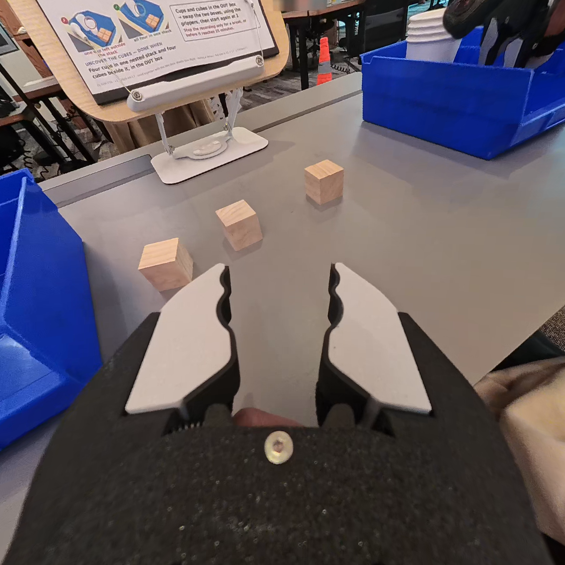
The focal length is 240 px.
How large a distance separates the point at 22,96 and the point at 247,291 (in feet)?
6.23

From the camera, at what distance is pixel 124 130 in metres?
1.28

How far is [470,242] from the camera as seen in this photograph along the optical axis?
0.25 meters

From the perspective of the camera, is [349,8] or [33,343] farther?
[349,8]

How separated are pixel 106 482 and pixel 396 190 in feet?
1.24

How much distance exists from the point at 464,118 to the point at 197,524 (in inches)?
18.98

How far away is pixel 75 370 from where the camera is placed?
0.17 metres

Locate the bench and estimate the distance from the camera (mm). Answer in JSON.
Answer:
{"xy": [428, 244], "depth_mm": 256}

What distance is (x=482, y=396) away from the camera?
0.782 feet

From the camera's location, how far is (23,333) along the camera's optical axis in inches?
5.51

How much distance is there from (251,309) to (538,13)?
50.3 centimetres

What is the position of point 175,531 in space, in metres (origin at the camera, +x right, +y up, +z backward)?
(-0.017, -0.041, -0.039)

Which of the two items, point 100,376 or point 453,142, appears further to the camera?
point 453,142

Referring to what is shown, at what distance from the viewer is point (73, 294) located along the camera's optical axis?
0.764 feet

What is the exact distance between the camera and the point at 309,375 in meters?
0.19

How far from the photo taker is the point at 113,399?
0.06 metres

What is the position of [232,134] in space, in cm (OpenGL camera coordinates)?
(-11.5, 33.8, -54.4)

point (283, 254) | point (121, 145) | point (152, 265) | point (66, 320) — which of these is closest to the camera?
point (66, 320)
